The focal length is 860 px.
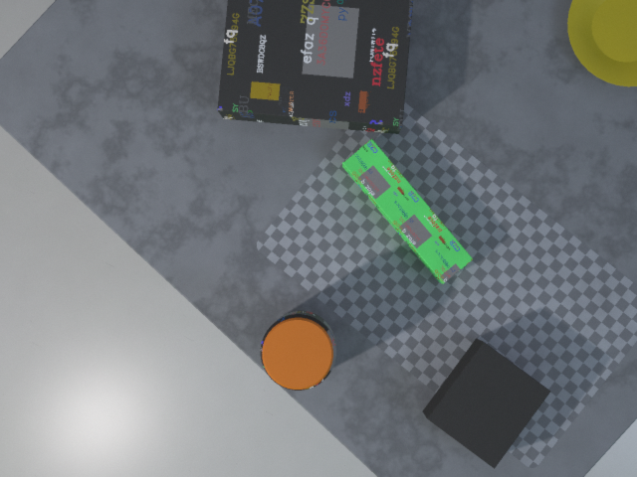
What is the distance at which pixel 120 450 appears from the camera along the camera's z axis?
1795 mm

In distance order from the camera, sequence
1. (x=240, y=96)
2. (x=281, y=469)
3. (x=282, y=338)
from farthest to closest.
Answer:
(x=281, y=469)
(x=240, y=96)
(x=282, y=338)

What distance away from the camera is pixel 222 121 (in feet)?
3.467

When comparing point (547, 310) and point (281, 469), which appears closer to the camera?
point (547, 310)

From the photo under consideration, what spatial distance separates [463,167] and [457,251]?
0.364 ft

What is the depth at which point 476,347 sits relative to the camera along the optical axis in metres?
1.006

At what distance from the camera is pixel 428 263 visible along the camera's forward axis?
1.011 metres

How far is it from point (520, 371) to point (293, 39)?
466mm

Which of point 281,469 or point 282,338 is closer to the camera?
point 282,338

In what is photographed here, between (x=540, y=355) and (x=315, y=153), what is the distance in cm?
36.9

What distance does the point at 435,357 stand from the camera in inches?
41.04

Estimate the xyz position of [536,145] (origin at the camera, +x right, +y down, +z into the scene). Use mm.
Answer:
(268, -114, 1051)

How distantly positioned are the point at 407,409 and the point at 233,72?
45.5 centimetres

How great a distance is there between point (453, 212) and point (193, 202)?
31.9cm

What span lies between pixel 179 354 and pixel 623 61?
1.105m

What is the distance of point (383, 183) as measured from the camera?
3.332 ft

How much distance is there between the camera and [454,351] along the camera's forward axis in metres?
1.042

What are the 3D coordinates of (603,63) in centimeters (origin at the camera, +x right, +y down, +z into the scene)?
(34.7, -21.4, 104.3)

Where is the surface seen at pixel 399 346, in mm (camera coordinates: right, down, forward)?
(99, 131, 1044)

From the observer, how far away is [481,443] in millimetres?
985

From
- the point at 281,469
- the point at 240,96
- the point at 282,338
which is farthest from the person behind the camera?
the point at 281,469

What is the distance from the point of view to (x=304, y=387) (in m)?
0.936
